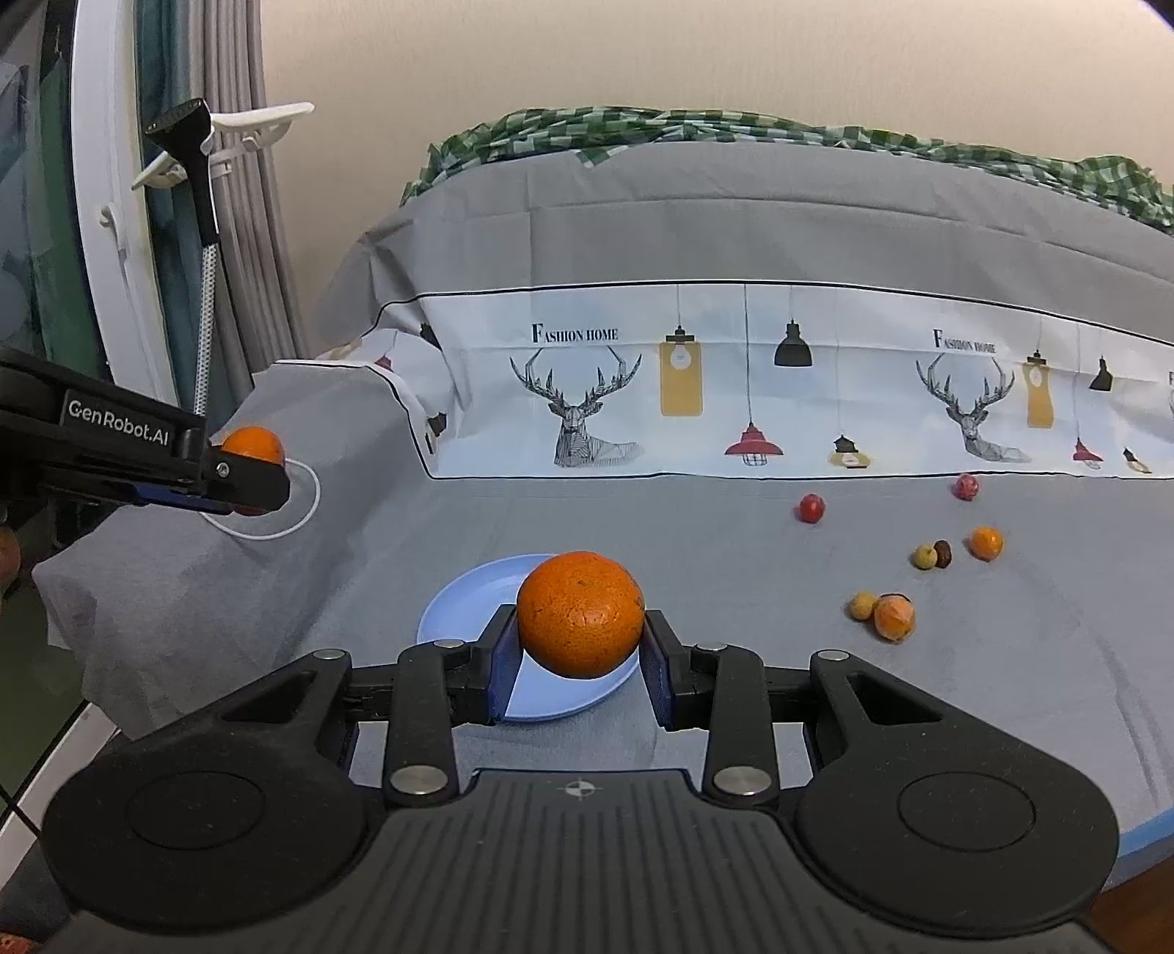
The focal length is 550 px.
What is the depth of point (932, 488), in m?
0.61
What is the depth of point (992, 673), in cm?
35.7
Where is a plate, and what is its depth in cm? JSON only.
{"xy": [467, 604], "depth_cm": 49.3}
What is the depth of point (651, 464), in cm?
71.6
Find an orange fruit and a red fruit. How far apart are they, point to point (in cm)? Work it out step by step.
Orange fruit: at (580, 607), depth ~ 12.7 cm
Red fruit: at (813, 505), depth ~ 57.1 cm
Offset in the image plane ~ 25.6 cm
Depth offset = 57.1 - 12.7 = 44.4 cm
Total distance = sqrt(offset in the image plane**2 + depth offset**2) = sqrt(25.6**2 + 44.4**2) = 51.3 cm
